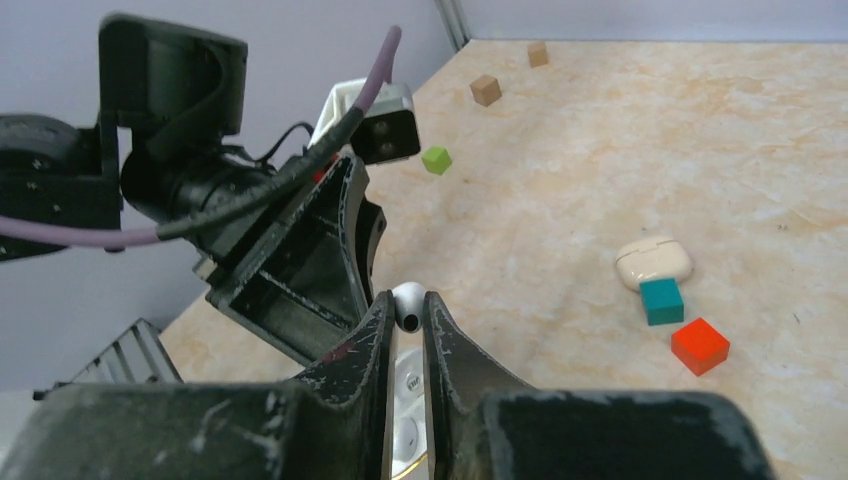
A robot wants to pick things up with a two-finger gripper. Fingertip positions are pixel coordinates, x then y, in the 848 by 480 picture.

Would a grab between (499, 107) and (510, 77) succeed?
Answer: No

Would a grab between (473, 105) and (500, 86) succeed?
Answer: Yes

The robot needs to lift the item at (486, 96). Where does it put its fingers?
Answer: [[467, 109], [505, 82]]

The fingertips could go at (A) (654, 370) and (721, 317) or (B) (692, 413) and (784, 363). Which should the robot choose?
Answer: A

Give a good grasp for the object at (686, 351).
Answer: [[671, 369], [726, 334]]

